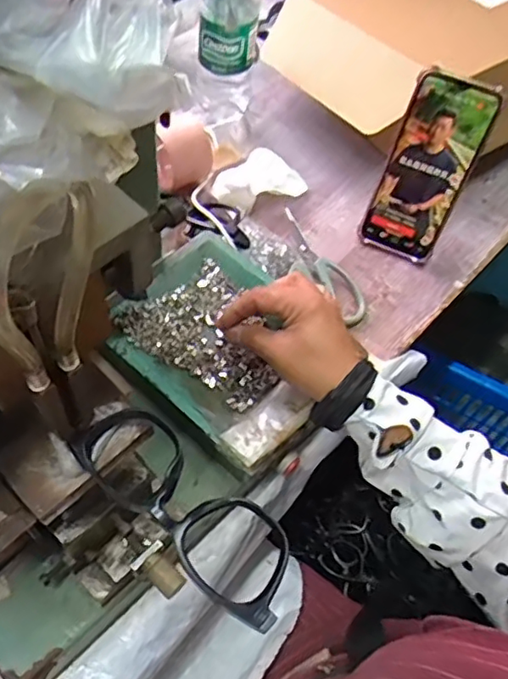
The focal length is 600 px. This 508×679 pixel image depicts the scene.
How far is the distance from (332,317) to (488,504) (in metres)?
0.16

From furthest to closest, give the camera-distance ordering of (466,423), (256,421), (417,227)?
(466,423)
(417,227)
(256,421)

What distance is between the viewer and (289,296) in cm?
44.6

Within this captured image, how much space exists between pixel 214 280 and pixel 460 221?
1.051 feet

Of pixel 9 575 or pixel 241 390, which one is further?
pixel 241 390

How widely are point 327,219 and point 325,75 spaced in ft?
0.50

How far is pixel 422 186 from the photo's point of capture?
0.62 metres

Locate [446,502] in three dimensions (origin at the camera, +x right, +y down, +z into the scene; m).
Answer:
(0.131, 0.113, 0.414)

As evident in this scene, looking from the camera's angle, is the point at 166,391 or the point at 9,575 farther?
the point at 166,391

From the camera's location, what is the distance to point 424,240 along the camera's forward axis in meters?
0.65

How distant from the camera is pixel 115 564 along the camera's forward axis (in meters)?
0.39

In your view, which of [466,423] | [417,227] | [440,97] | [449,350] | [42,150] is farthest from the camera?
[449,350]

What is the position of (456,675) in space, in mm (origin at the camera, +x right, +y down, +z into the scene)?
(93, 155, 271)

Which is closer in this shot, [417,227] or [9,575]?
[9,575]

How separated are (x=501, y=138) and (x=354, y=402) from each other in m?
0.53

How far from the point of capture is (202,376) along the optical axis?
0.49m

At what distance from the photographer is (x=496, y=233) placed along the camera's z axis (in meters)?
0.70

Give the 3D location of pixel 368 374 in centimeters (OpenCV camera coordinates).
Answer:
(8.0, 2.6, 43.2)

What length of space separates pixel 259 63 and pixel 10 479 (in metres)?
0.66

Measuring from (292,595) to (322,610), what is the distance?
0.109 feet

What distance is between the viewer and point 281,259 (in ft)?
2.02

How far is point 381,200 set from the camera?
2.119ft

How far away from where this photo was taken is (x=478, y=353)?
155.5 centimetres
